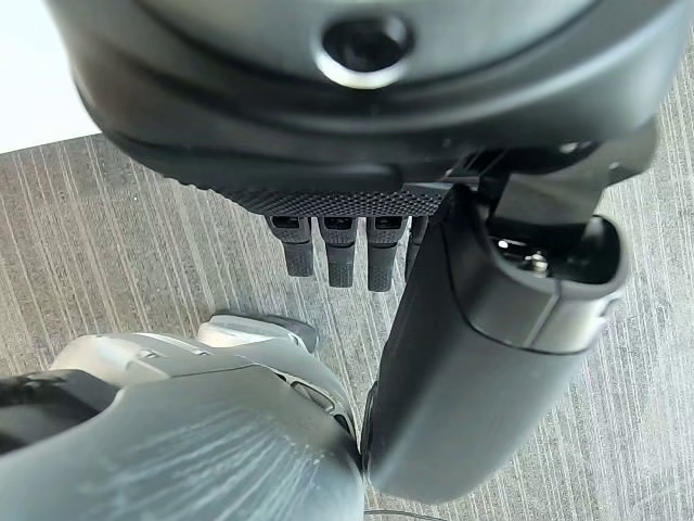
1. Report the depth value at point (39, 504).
roughly 7.3 centimeters
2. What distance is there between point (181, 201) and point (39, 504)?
roughly 56.5 centimeters
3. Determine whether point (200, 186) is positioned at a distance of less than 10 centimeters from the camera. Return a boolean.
true
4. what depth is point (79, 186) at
roughly 53.5 centimeters
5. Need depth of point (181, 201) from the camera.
roughly 55.7 centimeters
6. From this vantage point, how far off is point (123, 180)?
roughly 54.3 centimeters
